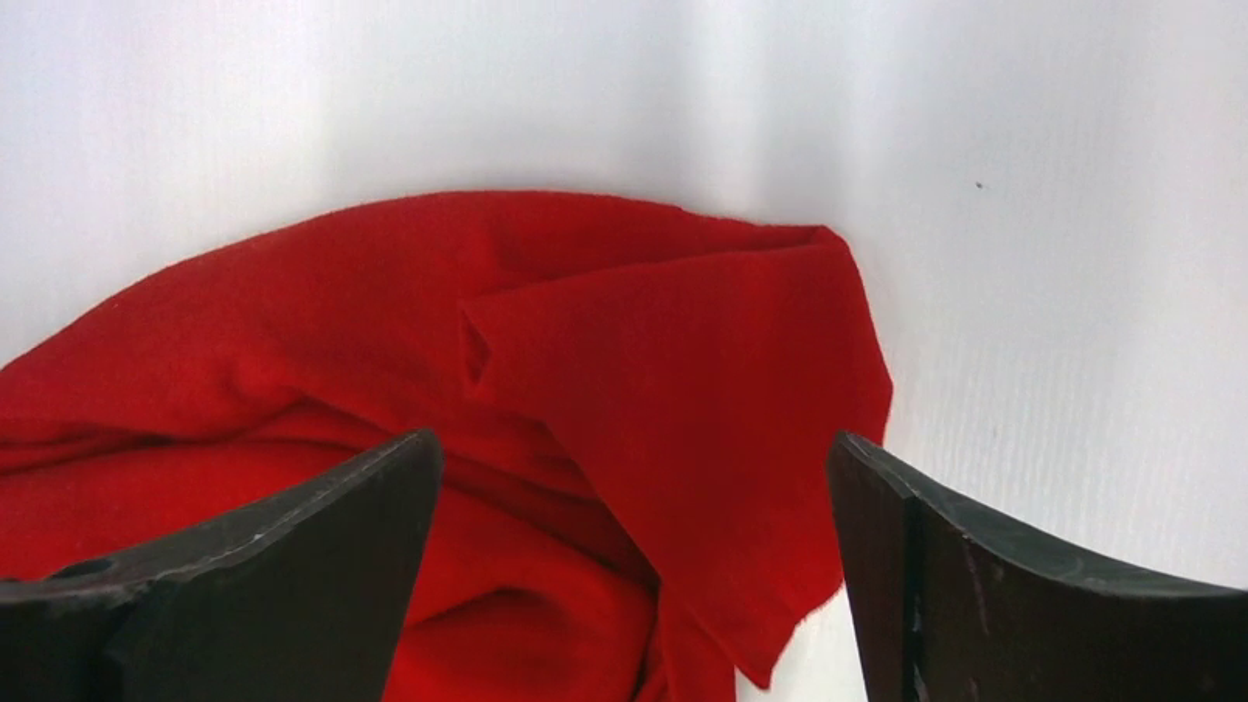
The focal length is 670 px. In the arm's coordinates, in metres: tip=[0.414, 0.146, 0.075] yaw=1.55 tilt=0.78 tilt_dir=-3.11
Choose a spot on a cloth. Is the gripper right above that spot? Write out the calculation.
Cloth: at (623, 342)
Going straight down, the gripper lands at: (633, 432)
Gap right in the image ~ -0.002 m
Gap up in the image ~ 0.022 m
Image right, in the arm's axes = (cos(yaw), sin(yaw)) = (cos(1.55), sin(1.55)) = (0.021, 1.000)
Image up, in the arm's axes = (-sin(yaw), cos(yaw)) = (-1.000, 0.021)
Move = gap right * image right + gap up * image up = -0.002 * (0.021, 1.000) + 0.022 * (-1.000, 0.021) = (-0.022, -0.002) m
Goal = tip + move = (0.414, 0.146) + (-0.022, -0.002) = (0.392, 0.144) m
Length of the move = sqrt((-0.022)**2 + (-0.002)**2) = 0.022 m
Lined up (within 0.02 m)? 0.022 >= 0.02, so no
